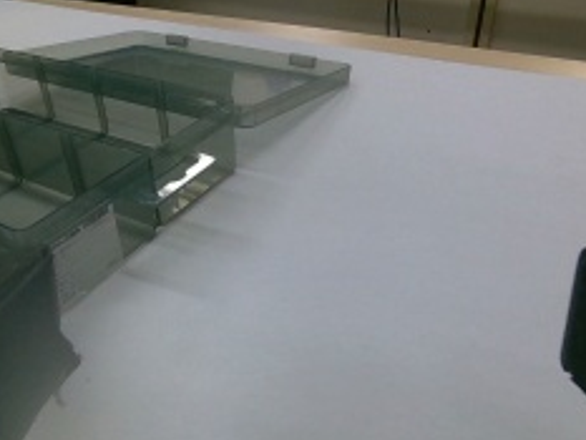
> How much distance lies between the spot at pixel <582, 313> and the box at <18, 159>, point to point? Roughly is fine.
11 in.
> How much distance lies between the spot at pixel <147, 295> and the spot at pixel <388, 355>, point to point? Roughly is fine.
4 in.
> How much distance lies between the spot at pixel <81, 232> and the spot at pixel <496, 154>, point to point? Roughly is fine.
9 in.
